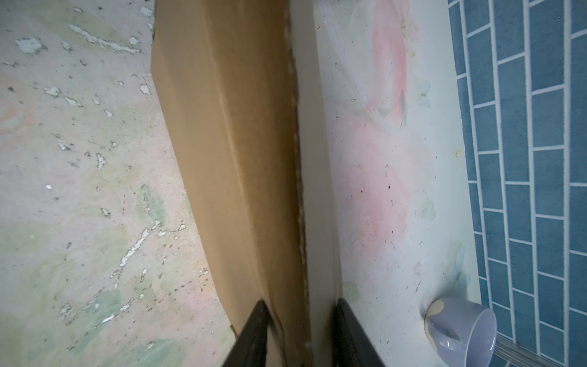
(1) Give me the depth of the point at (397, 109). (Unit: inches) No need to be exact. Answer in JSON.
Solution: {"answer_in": 13}
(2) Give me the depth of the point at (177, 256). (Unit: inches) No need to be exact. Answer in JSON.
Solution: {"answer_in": 7}
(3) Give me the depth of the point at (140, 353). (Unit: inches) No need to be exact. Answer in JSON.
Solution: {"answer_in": 7}
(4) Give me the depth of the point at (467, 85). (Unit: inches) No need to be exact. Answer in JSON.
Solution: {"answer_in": 17}
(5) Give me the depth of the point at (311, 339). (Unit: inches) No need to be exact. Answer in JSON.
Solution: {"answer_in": 3}
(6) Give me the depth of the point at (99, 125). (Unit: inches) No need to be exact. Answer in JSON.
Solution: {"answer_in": 6}
